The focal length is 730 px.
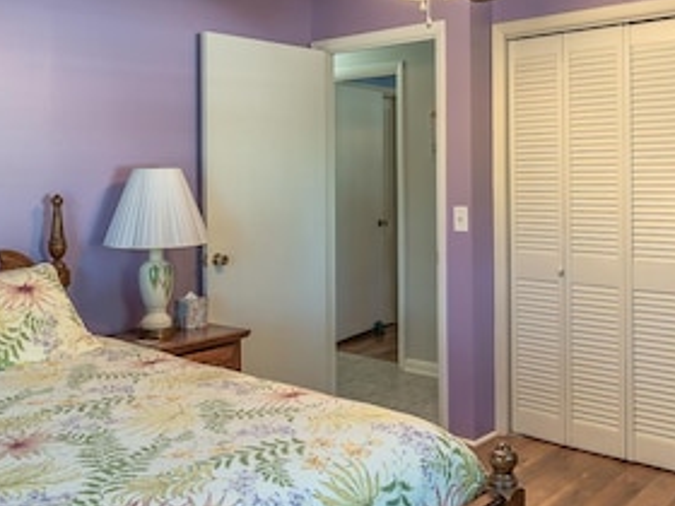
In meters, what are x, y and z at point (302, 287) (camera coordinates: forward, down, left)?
(3.92, 0.17, 0.17)

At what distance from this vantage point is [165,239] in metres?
3.04

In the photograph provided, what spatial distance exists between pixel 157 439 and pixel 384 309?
186 inches

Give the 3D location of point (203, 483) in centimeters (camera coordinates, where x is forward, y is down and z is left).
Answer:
(139, 41, 24)

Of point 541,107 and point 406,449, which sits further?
point 541,107

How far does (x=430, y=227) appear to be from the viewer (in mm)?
5030

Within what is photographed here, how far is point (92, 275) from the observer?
3.26 metres

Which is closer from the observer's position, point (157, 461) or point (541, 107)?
point (157, 461)

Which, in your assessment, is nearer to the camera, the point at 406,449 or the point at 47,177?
the point at 406,449

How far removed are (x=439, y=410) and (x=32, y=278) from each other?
2.11 m

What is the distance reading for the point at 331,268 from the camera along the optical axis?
4.08 metres

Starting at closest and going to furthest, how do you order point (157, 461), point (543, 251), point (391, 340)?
point (157, 461), point (543, 251), point (391, 340)

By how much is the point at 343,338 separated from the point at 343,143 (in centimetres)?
155

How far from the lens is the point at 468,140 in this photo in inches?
136

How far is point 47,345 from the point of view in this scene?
96.8 inches

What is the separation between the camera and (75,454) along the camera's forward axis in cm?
157

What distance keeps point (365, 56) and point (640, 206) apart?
8.79 feet

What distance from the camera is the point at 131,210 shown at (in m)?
3.06

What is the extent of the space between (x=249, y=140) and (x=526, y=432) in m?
1.99

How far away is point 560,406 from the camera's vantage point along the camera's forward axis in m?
3.50

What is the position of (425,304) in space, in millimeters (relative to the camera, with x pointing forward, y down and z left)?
(5007, 339, -612)

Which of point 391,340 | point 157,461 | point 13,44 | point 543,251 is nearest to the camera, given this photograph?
point 157,461

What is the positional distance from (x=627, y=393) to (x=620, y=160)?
1050mm
